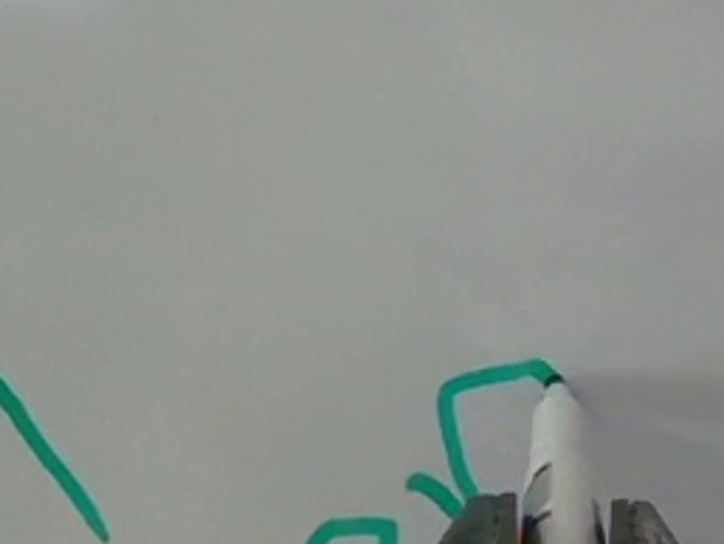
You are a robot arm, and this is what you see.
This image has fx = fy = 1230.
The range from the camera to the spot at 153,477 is 7.5 inches.
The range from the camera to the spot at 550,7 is 6.8 inches.
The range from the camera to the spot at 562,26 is 6.9 inches.
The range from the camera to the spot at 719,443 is 7.6 inches.
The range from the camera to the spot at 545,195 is 7.1 inches.
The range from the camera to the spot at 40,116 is 7.0 inches.
